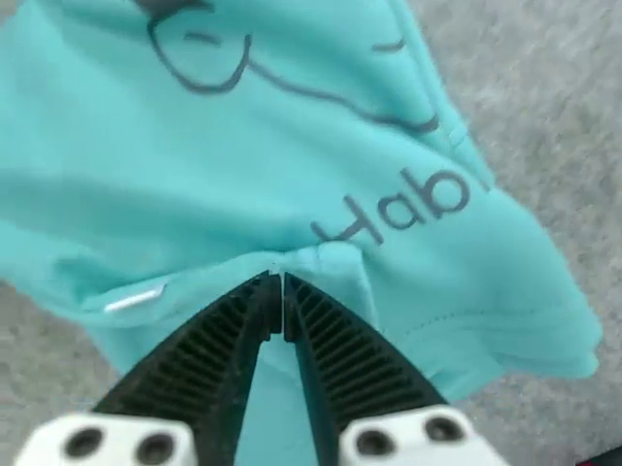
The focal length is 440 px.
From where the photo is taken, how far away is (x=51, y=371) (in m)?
0.174

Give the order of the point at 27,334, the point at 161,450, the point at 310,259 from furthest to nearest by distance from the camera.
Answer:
1. the point at 27,334
2. the point at 310,259
3. the point at 161,450

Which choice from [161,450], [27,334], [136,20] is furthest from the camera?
[27,334]

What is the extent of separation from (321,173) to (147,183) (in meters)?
0.050

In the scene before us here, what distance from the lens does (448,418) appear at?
7.8 centimetres

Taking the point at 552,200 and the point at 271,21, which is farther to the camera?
the point at 552,200

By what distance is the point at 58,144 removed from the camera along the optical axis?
0.398 ft

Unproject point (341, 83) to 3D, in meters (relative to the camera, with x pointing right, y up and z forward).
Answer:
(0.010, 0.041, 0.124)

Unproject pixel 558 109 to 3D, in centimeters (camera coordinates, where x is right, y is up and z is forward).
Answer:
(8.1, 3.8, 14.3)

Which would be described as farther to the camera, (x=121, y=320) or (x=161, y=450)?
(x=121, y=320)

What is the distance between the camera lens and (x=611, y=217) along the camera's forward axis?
157 millimetres

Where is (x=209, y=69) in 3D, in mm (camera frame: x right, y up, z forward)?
(-27, 44, 123)

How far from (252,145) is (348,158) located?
1.12 inches

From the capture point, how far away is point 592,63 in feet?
0.453

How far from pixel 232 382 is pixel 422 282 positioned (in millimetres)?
72

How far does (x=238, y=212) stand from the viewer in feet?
0.435

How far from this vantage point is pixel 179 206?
0.428 feet

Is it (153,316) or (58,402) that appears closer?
(153,316)

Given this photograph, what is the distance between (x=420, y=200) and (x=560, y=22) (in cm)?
6.9

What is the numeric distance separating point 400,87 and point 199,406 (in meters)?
0.095

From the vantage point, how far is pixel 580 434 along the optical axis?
0.639 ft

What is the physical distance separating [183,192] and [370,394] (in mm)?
78

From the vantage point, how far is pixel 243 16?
0.117m
